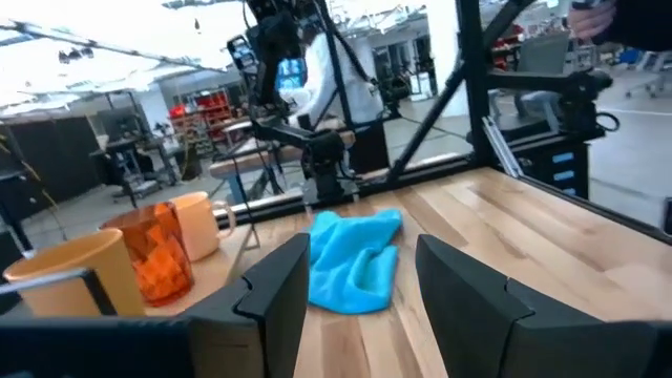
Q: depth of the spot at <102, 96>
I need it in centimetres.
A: It's about 442.1 cm away.
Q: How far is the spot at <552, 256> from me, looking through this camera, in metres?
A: The camera is 0.412 m from the spot at <552, 256>.
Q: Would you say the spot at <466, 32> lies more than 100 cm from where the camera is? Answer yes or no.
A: No
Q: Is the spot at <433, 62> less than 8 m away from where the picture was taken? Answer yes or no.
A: Yes
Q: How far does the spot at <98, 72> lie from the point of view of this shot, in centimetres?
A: That's 452.6 cm.
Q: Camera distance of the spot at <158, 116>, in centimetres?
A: It's about 466.3 cm away.
